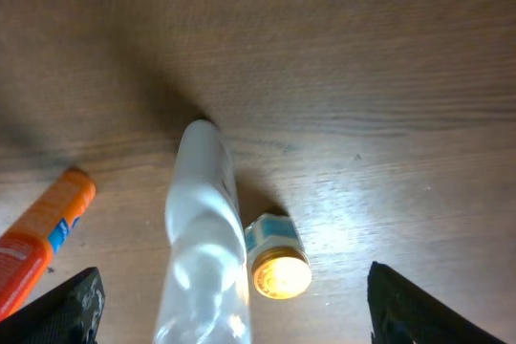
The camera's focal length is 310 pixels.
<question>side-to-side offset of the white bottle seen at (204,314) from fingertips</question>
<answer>Just about 0.6 cm left.</answer>
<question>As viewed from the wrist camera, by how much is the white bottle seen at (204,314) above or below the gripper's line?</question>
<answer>1.4 cm down in the tool frame.</answer>
